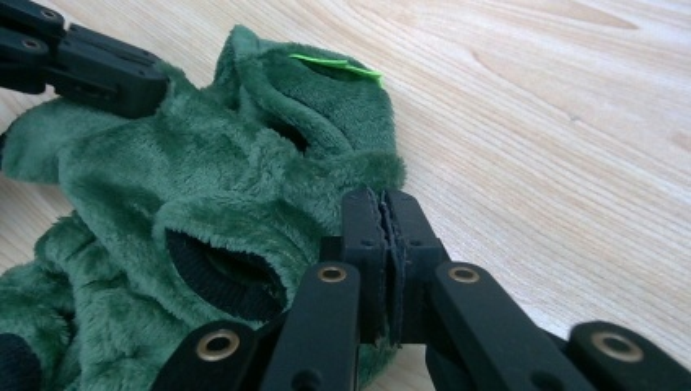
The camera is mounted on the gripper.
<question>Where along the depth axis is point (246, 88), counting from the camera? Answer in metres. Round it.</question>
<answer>about 0.14 m</answer>
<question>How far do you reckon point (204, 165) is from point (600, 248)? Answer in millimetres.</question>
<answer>about 144 mm</answer>
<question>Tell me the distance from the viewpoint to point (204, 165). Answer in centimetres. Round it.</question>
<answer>about 13 cm</answer>
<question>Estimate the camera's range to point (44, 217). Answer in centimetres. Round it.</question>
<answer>about 18 cm</answer>
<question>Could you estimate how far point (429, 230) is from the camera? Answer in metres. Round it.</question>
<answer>about 0.08 m</answer>
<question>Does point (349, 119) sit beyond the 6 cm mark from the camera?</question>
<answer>yes</answer>
